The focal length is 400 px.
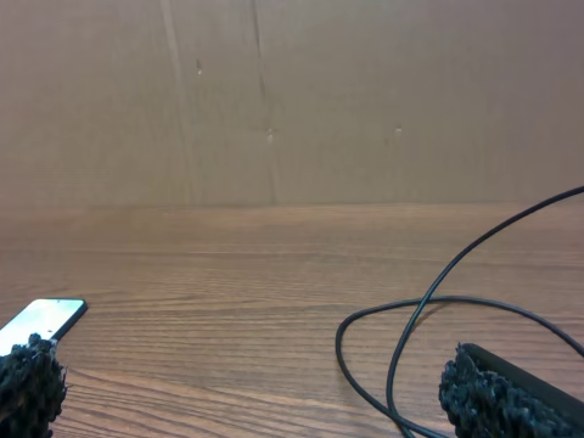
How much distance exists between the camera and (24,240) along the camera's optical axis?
62.6cm

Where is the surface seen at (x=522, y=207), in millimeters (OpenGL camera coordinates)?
(317, 16, -568)

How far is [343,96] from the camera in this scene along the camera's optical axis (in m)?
0.574

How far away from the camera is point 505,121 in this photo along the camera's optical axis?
21.64 inches

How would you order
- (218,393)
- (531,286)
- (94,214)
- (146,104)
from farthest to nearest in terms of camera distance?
(94,214) > (146,104) > (531,286) > (218,393)

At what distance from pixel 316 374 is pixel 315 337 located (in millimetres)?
43

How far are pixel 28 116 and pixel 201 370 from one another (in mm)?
621

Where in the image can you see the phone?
(21, 335)

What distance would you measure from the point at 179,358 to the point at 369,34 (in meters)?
0.465

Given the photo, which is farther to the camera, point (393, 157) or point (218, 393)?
point (393, 157)

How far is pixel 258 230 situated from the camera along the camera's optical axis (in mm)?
578

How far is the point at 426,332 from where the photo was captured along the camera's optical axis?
1.186 ft

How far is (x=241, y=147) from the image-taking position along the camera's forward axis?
636 millimetres

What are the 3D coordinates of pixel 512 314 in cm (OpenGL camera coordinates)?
(20.1, -8.7, -37.5)

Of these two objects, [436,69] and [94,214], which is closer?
[436,69]

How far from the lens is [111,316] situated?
0.421 m

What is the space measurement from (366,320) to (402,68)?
0.351 meters

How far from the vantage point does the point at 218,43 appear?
0.575 m
